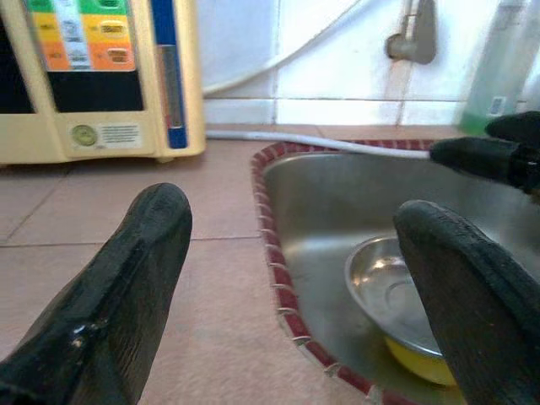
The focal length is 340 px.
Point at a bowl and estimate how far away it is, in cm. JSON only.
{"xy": [377, 276], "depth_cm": 37.1}
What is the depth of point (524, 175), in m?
0.218
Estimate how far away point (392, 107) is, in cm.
50.0
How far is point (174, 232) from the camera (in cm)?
8.4
